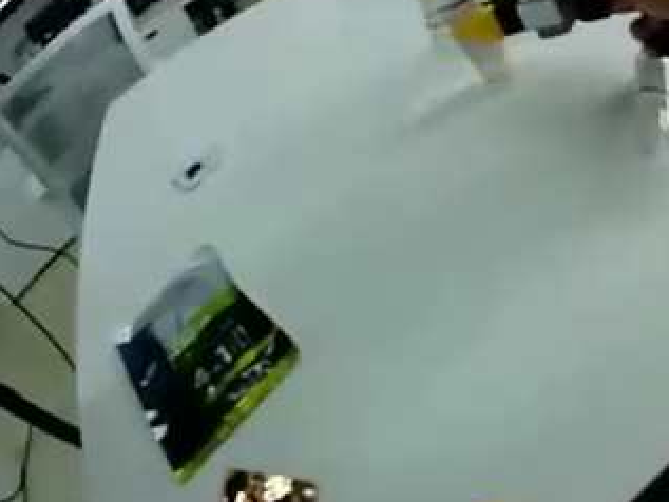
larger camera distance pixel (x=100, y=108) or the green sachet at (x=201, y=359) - Pixel (x=100, y=108)
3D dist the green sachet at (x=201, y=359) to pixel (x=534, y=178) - 25 cm
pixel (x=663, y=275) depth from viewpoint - 19 cm
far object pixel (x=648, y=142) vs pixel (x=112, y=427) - Pixel (x=112, y=427)
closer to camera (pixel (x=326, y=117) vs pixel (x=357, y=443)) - Pixel (x=357, y=443)
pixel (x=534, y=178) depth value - 27 cm
